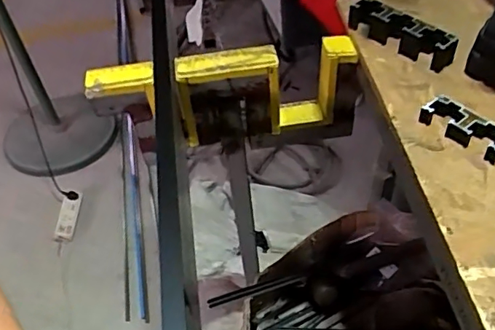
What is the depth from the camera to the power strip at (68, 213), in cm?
171.2
